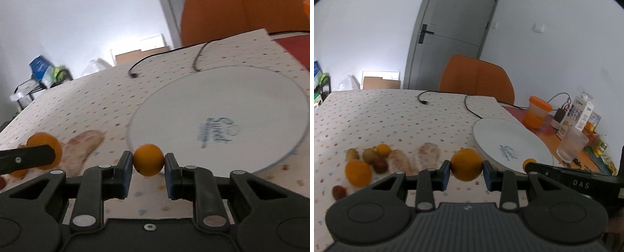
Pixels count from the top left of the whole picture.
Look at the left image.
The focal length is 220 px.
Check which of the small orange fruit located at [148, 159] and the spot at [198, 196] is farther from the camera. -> The small orange fruit located at [148, 159].
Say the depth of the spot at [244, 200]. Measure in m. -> 0.071 meters.
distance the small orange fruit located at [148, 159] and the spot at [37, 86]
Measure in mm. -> 2119 millimeters.
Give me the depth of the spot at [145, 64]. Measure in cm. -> 53.6 centimeters.
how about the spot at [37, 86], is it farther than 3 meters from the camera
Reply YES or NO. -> NO.
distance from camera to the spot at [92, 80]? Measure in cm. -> 56.5 centimeters.
